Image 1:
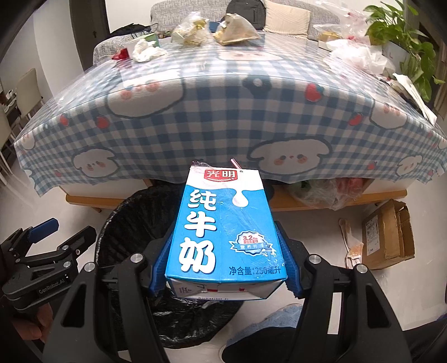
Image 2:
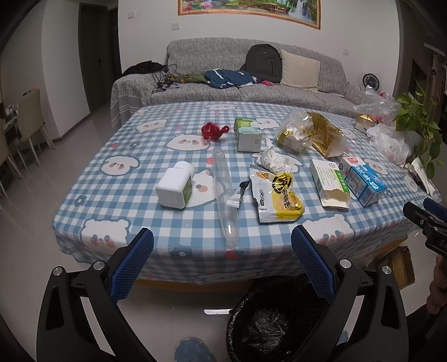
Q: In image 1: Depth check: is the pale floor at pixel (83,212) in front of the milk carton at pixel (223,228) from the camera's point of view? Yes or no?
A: no
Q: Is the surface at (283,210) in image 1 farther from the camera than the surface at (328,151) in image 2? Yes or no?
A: yes
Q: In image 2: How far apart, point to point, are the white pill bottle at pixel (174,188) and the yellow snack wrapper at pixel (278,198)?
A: approximately 154 mm
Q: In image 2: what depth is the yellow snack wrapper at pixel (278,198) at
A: approximately 256 mm
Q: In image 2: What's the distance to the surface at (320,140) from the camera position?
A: approximately 390 mm
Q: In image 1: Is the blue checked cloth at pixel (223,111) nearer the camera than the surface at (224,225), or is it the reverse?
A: the surface at (224,225)
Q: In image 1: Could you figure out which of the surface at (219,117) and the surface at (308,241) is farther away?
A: the surface at (308,241)
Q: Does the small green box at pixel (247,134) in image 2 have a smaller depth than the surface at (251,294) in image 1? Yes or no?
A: no
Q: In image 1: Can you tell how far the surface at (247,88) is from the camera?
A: approximately 157 mm
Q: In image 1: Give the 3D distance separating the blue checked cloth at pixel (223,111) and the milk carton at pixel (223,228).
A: approximately 133 mm
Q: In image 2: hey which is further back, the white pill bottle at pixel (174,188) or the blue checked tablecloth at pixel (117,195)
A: the blue checked tablecloth
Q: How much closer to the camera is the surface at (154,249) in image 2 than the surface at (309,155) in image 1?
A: 34 mm
